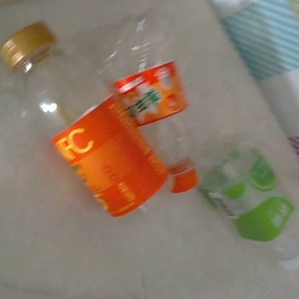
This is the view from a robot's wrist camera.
1. Would you say the green-labelled bottle seen at 251,197 is left or right of the gripper? Tell me briefly.
Confirmed: right.
2. Fingertips: closer than 10 cm to the orange-labelled bottle seen at 108,166?
nope
3. State the distance between the gripper fingertips and the crumpled red-labelled bottle seen at 151,98. Tell me briefly.
20.2 cm, roughly.
4. What is the depth gap between the gripper fingertips and the green-labelled bottle seen at 251,197, along the approach direction only? Tell me briefly.
Roughly 19.9 cm.
